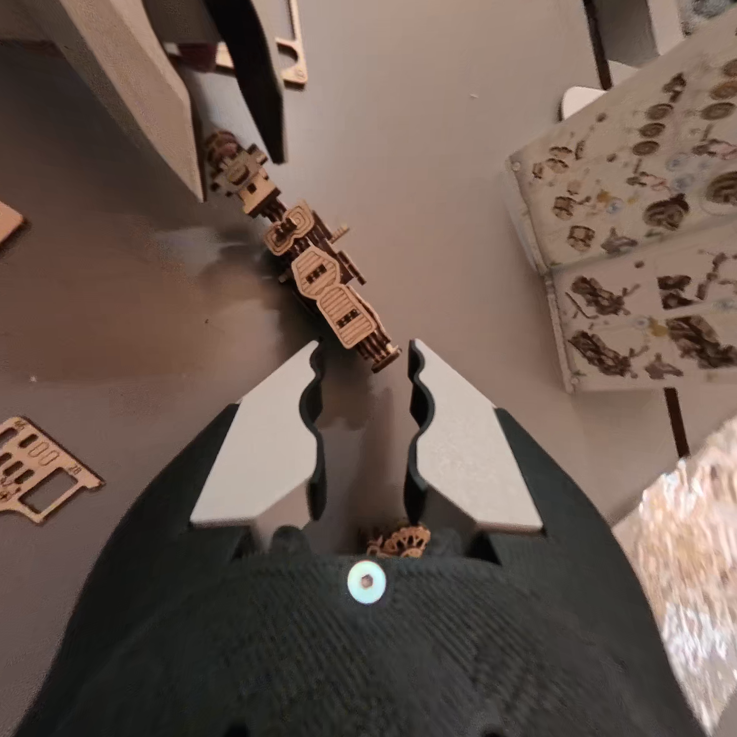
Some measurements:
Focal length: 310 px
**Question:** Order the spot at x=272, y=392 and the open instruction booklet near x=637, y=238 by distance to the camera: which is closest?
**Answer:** the spot at x=272, y=392

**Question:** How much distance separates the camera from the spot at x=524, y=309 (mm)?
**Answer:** ~221 millimetres

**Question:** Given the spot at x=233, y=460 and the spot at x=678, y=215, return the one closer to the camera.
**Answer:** the spot at x=233, y=460

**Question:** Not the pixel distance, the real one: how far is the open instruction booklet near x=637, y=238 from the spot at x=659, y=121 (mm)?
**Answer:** ~57 millimetres

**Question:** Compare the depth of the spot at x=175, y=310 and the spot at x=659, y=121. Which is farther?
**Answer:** the spot at x=659, y=121

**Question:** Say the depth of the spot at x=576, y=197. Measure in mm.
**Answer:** ~194 millimetres

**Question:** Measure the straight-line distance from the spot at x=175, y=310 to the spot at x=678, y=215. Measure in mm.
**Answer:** ~263 millimetres

